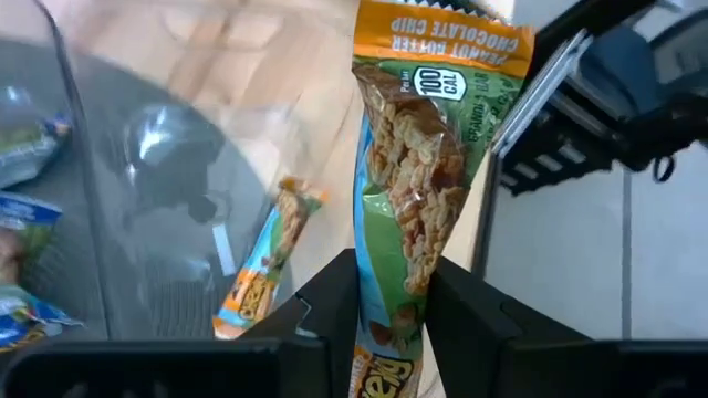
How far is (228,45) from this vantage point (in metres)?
0.318

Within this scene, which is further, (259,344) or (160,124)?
(160,124)

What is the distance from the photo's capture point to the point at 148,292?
24.8 cm

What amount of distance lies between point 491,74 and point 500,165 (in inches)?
15.21

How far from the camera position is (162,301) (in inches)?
9.89

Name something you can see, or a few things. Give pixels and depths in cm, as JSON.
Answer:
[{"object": "bar", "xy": [415, 210], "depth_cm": 8.2}]

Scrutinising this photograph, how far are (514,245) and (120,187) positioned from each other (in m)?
1.563

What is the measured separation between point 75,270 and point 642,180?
264.7 centimetres

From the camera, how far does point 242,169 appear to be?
296 millimetres

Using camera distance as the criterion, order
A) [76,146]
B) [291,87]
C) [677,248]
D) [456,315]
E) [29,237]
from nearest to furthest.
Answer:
[456,315]
[29,237]
[76,146]
[291,87]
[677,248]

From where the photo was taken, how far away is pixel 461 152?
0.078 metres

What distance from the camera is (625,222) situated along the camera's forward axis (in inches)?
75.87

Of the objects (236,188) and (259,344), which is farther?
(236,188)

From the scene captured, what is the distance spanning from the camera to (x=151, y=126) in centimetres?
27.2

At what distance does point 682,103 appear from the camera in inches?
18.70

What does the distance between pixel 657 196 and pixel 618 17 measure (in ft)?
7.716

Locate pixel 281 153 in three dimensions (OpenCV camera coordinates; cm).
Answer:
(-6.7, -4.4, 31.7)

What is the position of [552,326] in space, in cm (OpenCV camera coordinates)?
(3.4, 2.2, 6.2)
